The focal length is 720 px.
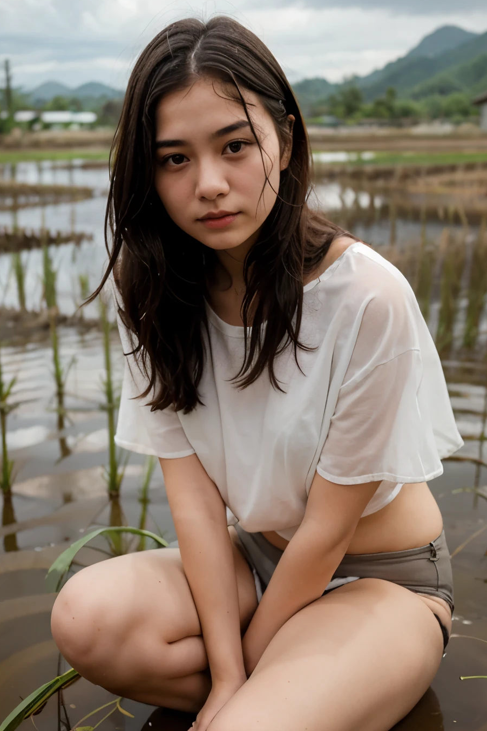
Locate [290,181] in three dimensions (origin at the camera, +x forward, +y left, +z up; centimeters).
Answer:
(109, -7, 28)

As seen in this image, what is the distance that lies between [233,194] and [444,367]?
2071 mm

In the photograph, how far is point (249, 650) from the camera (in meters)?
1.15

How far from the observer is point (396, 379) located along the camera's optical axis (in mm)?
1018

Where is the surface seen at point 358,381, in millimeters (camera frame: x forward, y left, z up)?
(1021, -164, -23)

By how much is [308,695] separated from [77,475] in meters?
1.26

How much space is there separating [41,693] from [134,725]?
19cm

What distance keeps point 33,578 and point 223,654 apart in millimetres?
657

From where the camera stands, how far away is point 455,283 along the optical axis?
3.69m

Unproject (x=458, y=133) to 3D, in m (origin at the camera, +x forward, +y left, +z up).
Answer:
(4.66, -1.40, 1.52)

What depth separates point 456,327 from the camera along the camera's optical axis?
3.35 meters

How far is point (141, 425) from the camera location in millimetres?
1280

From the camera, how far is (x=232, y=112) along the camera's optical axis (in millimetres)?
969

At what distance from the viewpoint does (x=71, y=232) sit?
5000mm

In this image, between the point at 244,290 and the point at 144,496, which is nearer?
the point at 244,290

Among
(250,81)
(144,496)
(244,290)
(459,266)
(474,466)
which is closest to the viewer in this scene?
(250,81)

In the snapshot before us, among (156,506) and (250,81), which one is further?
(156,506)

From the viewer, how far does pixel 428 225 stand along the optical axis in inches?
181

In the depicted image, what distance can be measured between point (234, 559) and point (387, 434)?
42 cm

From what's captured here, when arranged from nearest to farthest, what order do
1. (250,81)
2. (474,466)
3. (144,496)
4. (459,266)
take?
1. (250,81)
2. (144,496)
3. (474,466)
4. (459,266)

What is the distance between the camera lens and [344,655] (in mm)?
982

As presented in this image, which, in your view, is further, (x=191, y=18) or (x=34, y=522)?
(x=34, y=522)

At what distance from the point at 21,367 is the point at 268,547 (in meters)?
1.90
